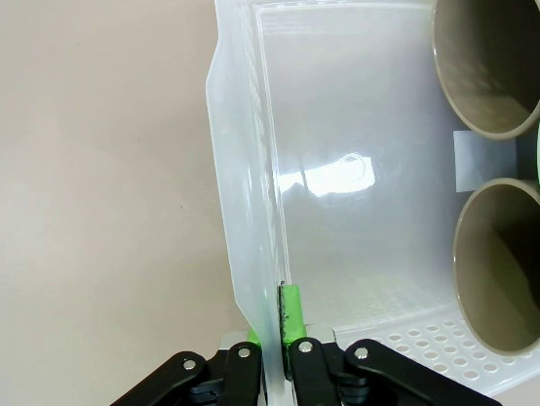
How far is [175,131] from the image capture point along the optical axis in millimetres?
215

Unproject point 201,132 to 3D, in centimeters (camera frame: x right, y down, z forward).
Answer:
(-4.3, -4.4, 21.3)

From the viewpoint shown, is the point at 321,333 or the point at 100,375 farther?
the point at 100,375

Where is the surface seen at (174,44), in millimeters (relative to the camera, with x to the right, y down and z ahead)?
(-60, -101, 204)

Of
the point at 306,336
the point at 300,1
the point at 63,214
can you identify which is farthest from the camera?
the point at 63,214

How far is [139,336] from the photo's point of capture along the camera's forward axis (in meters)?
0.246

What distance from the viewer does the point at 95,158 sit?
0.224 metres

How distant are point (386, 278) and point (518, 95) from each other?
140 mm

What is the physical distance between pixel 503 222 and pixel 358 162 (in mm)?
97

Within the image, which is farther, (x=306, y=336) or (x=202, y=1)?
(x=202, y=1)

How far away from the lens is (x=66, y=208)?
0.233 meters

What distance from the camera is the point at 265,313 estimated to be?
0.386 feet

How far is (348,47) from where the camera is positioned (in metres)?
0.192

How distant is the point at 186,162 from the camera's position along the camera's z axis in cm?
21.8

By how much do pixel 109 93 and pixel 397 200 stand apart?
0.655 feet

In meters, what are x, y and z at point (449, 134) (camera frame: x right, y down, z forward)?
(0.112, -0.042, 0.198)

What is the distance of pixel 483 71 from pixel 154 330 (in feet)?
0.920

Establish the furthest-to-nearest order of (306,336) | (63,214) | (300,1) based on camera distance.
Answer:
(63,214), (300,1), (306,336)

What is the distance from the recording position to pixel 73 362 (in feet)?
0.859

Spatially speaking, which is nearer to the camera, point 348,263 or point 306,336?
point 306,336

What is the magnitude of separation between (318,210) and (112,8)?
7.72 inches

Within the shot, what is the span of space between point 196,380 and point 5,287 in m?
0.276

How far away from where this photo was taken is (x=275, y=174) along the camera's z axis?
0.679 feet
